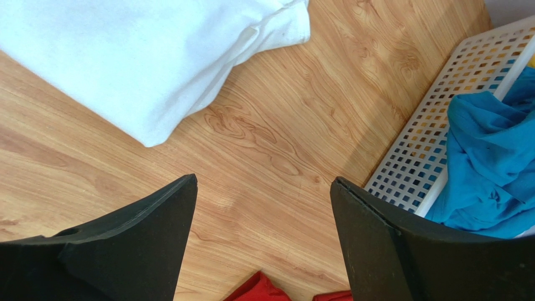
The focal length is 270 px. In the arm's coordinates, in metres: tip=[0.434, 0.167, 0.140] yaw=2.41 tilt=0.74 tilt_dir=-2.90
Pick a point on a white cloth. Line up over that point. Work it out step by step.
White cloth: pixel (138, 57)
Spot straight below the gripper: (205, 135)
Gap right in the picture ≈ -0.050 m
Gap up in the picture ≈ 0.068 m
Picture right, in the arm's axes = (cos(yaw), sin(yaw)) = (cos(2.41), sin(2.41)) = (-0.744, 0.668)
Picture up, in the arm's axes = (-sin(yaw), cos(yaw)) = (-0.668, -0.744)
Move = gap right × picture right + gap up × picture up = -0.050 × (-0.744, 0.668) + 0.068 × (-0.668, -0.744) = (-0.008, -0.084) m
Target = tip + move = (0.434, 0.167) + (-0.008, -0.084) = (0.426, 0.083) m
Length of the move = √((-0.008)² + (-0.084)²) = 0.084 m
Lined up to begin with (within 0.02 m)? 0.084 ≥ 0.02, so no
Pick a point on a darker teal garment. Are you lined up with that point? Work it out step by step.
Darker teal garment: pixel (483, 206)
Spot straight below the gripper: (205, 135)
Gap right in the picture ≈ 0.247 m
Gap up in the picture ≈ -0.076 m
Picture right, in the arm's axes = (cos(yaw), sin(yaw)) = (cos(2.41), sin(2.41)) = (-0.744, 0.668)
Picture up, in the arm's axes = (-sin(yaw), cos(yaw)) = (-0.668, -0.744)
Move = gap right × picture right + gap up × picture up = 0.247 × (-0.744, 0.668) + (-0.076) × (-0.668, -0.744) = (-0.133, 0.222) m
Target = tip + move = (0.434, 0.167) + (-0.133, 0.222) = (0.301, 0.389) m
Length of the move = √((-0.133)² + 0.222²) = 0.259 m
Lined up (within 0.02 m)? 0.259 ≥ 0.02, so no
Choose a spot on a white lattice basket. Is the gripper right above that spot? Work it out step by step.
White lattice basket: pixel (487, 62)
Spot straight below the gripper: (205, 135)
Gap right in the picture ≈ 0.309 m
Gap up in the picture ≈ 0.066 m
Picture right, in the arm's axes = (cos(yaw), sin(yaw)) = (cos(2.41), sin(2.41)) = (-0.744, 0.668)
Picture up, in the arm's axes = (-sin(yaw), cos(yaw)) = (-0.668, -0.744)
Move = gap right × picture right + gap up × picture up = 0.309 × (-0.744, 0.668) + 0.066 × (-0.668, -0.744) = (-0.274, 0.157) m
Target = tip + move = (0.434, 0.167) + (-0.274, 0.157) = (0.160, 0.324) m
Length of the move = √((-0.274)² + 0.157²) = 0.316 m
Lined up (within 0.02 m)? 0.316 ≥ 0.02, so no
